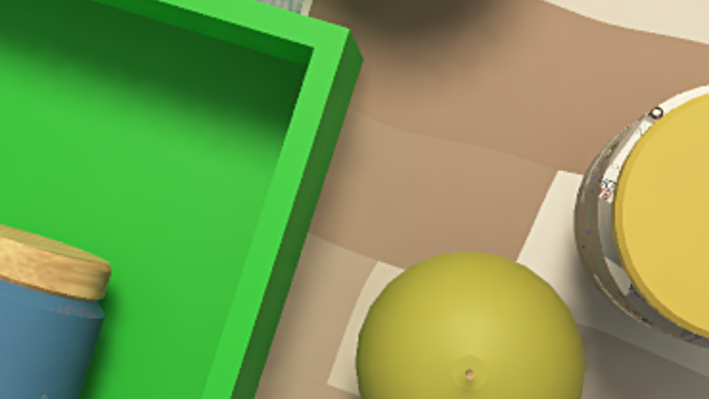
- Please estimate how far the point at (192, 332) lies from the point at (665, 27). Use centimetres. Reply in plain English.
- 22.2 centimetres
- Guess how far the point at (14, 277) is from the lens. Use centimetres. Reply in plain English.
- Its depth is about 48.0 centimetres.
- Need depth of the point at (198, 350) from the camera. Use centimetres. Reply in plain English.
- 53.8 centimetres, roughly.
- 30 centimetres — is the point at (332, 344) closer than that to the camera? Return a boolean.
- false
